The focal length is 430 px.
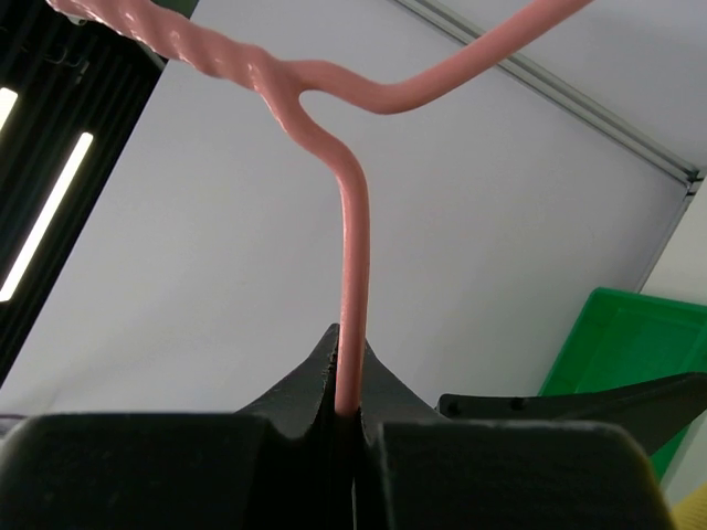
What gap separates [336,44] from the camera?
2.466ft

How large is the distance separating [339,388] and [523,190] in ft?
2.648

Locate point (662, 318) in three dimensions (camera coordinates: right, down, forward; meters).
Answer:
(0.509, 0.082, 0.706)

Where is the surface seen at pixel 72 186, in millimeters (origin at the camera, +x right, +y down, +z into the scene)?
(-1803, -531, 2748)

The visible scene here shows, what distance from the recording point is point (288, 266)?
2.580 ft

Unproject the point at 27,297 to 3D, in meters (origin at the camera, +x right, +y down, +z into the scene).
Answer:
(-2.043, 0.181, 2.678)

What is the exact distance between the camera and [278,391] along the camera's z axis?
0.289 ft

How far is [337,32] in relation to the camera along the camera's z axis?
74.9 centimetres

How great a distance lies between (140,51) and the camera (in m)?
2.594

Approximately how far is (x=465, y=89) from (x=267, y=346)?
0.590 m

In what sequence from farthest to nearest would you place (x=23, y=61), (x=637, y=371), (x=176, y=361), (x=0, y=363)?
(x=0, y=363) > (x=23, y=61) > (x=176, y=361) > (x=637, y=371)

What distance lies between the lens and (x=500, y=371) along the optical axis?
0.846 metres

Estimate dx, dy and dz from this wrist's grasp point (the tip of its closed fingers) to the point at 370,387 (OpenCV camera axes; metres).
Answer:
(0.007, 0.005, -0.058)

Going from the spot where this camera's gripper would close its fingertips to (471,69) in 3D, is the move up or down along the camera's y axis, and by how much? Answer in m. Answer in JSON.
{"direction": "up", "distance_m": 0.065}

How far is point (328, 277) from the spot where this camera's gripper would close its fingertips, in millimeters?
648

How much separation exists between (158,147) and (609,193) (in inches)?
32.98

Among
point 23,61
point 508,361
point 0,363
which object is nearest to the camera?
point 508,361

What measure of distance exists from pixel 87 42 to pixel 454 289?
8.382 ft

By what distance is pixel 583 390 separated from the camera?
78.7 centimetres

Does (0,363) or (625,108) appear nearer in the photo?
(625,108)

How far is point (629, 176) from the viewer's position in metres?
0.828

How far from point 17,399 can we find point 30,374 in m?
0.051

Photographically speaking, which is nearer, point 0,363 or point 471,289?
point 471,289

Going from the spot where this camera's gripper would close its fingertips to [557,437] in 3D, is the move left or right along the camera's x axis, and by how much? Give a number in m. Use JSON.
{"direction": "right", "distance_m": 0.019}

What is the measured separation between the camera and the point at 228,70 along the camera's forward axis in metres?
0.099

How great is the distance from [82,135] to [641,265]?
2999 mm
